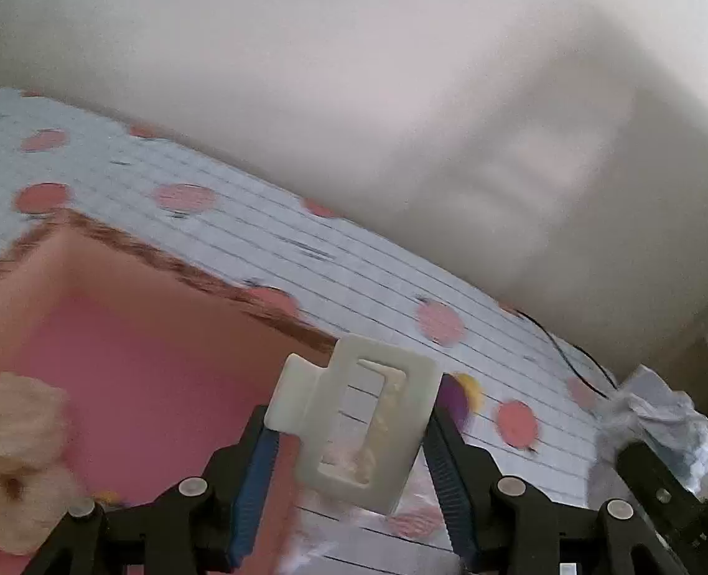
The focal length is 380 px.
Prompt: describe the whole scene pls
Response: A black two-finger gripper is holding an off-white plastic piece with an opening through it. Behind it is a white surface with dark lines and reddish dots, with an open pink box on the left and some crumpled clear plastic on the right. A plain pale wall fills the upper part of the view.

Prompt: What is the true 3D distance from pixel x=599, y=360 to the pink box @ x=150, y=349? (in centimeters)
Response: It comes to 67.4 cm.

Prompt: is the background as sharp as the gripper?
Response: no, it's a bit blurrier

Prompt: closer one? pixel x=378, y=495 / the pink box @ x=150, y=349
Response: Closer: pixel x=378, y=495

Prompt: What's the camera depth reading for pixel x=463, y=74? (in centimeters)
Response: 40.6 cm or so.

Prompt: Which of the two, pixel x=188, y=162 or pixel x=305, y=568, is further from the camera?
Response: Pixel x=188, y=162 is further.

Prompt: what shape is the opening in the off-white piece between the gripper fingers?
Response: It's a roughly rectangular opening with rounded corners.

